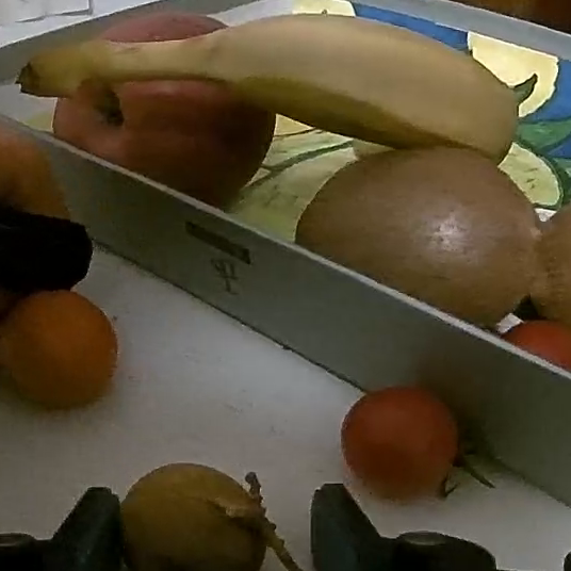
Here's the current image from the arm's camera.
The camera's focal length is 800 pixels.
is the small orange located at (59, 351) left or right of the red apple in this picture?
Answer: left
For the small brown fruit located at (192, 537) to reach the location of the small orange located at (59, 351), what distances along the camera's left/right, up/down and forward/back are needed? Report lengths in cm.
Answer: 3.2 to the left, 3.3 up, 4.0 forward
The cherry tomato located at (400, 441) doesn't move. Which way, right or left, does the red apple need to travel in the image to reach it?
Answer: right
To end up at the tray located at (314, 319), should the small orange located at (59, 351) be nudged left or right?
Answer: right
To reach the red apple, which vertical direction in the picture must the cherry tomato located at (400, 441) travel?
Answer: up
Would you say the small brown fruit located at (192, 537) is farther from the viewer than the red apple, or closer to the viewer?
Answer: closer
